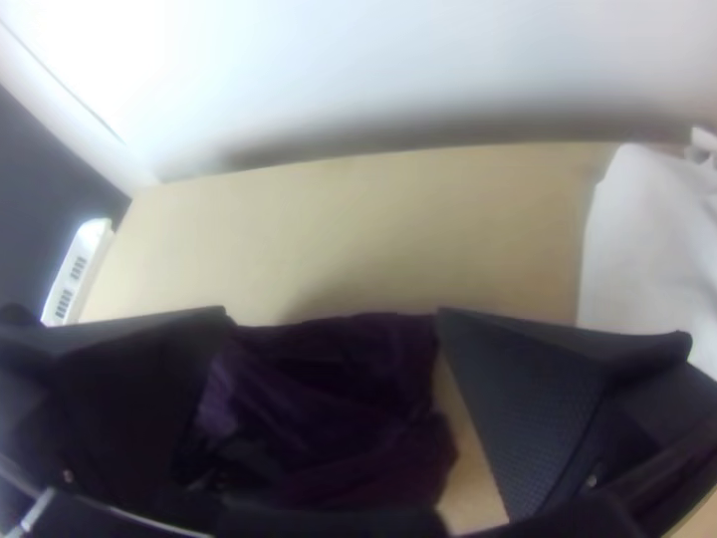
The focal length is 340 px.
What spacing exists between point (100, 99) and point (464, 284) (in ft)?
3.676

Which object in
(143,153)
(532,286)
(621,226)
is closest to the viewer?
(621,226)

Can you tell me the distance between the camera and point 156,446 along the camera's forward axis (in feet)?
0.206

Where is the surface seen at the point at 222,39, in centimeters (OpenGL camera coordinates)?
(-24.4, 41.2, -48.2)

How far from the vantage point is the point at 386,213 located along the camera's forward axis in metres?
0.359

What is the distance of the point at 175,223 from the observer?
53.9 cm

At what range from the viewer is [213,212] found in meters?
0.499

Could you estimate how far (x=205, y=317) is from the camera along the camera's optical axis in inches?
3.51

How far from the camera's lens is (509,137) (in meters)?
0.539

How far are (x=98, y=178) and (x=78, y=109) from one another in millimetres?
590

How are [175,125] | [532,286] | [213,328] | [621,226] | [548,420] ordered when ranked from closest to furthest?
[548,420] → [213,328] → [621,226] → [532,286] → [175,125]

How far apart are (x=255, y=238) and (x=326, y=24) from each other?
342mm

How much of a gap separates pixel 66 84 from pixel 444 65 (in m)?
1.149

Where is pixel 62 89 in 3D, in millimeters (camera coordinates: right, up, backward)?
(-1014, 583, -711)

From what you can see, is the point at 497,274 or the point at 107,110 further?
the point at 107,110

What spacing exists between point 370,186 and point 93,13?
76.1 centimetres

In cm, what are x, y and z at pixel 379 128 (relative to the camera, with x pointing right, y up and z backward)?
(4.4, 26.8, -61.6)

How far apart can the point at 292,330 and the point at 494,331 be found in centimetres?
25.2

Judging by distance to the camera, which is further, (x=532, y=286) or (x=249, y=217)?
(x=249, y=217)

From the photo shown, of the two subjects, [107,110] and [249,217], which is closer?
[249,217]

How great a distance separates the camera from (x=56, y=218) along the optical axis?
112.3cm

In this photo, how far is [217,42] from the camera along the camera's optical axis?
49.1 cm

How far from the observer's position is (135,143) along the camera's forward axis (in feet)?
3.072
